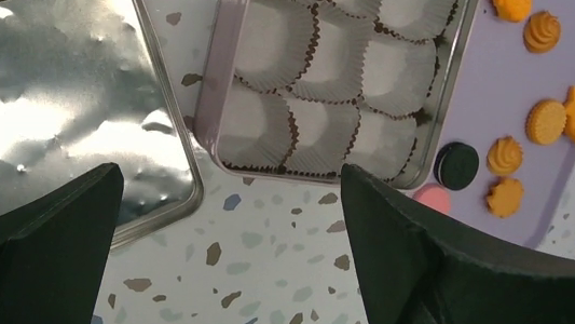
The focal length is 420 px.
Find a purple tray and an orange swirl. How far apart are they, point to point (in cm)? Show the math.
Purple tray: pixel (503, 79), depth ~ 41.1 cm
Orange swirl: pixel (542, 32), depth ~ 40.2 cm
Gap in the image plane ~ 5.5 cm
Depth gap = 41.1 - 40.2 = 0.9 cm
Distance = sqrt(gap in the image plane**2 + depth gap**2) = sqrt(5.5**2 + 0.9**2) = 5.6 cm
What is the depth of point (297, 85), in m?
0.307
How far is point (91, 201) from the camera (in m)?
0.118
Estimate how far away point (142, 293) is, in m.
0.324
